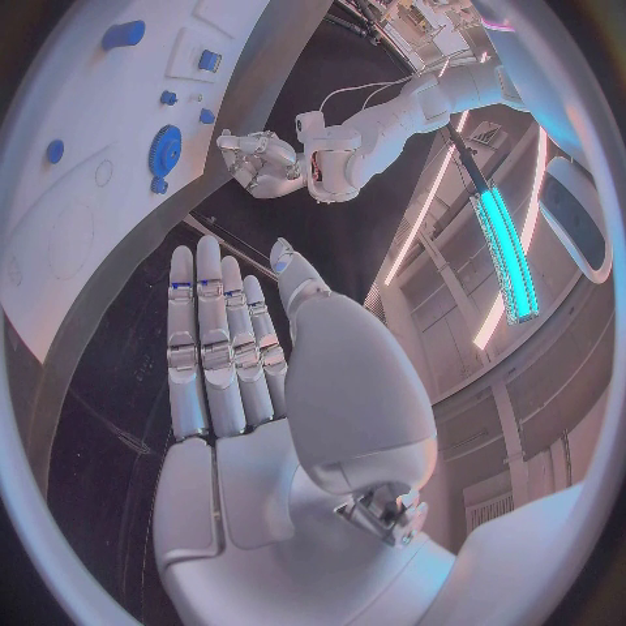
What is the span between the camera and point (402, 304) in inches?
102.70

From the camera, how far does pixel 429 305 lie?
2.496m

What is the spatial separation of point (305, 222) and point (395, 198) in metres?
0.716

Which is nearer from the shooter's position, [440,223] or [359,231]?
[359,231]

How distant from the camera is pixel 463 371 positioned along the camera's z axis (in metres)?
1.771

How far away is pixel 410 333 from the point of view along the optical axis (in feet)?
7.491

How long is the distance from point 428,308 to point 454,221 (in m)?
1.333

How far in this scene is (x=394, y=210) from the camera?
1176 millimetres

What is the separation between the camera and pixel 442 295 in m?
2.310

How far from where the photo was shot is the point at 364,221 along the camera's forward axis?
1181 mm

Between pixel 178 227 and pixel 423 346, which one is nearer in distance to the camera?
pixel 178 227

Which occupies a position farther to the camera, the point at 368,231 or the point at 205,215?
the point at 368,231

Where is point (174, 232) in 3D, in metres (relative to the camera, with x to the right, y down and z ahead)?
(-0.663, -0.318, 0.696)

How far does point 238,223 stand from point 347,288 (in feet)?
2.889

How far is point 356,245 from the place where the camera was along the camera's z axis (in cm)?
124.6

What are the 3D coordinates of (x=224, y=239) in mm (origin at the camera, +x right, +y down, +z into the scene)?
(-468, -333, 907)

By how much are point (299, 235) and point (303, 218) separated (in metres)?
0.097

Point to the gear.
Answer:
(164, 150)
